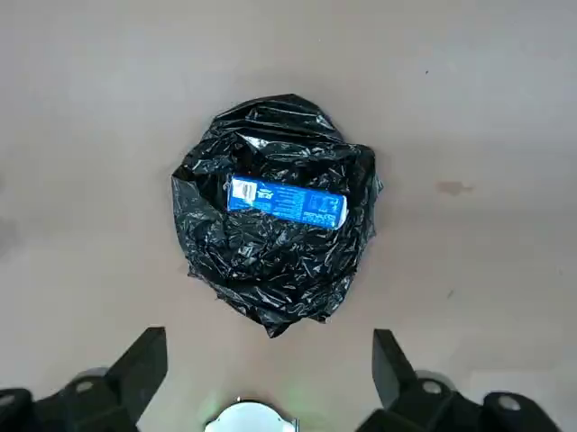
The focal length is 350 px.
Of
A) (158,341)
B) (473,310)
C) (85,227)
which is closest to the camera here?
(158,341)

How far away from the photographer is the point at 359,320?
673 mm

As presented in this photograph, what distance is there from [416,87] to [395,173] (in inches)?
5.41

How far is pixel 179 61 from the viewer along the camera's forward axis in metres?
0.530

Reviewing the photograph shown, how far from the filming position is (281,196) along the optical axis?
532mm

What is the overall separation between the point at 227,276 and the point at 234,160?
0.210 m

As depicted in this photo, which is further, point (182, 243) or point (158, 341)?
point (182, 243)

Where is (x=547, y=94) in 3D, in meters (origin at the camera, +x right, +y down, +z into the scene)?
(0.410, -0.201, 0.552)

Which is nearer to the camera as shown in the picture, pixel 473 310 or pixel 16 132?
pixel 16 132

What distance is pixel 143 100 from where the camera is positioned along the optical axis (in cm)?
54.6

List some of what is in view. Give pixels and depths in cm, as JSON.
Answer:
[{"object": "black bag", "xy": [271, 269], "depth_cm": 62.9}, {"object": "blue pack", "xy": [286, 201], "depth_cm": 53.5}]

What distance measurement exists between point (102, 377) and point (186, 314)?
0.594 m

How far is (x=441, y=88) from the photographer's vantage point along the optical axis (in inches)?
21.56

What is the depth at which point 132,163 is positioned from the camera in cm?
57.6

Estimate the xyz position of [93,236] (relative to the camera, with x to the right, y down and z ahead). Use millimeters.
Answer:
(-347, 27, 614)

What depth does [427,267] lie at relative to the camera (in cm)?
64.2

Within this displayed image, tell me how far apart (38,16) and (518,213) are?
830mm

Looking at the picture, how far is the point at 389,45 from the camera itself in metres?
0.527
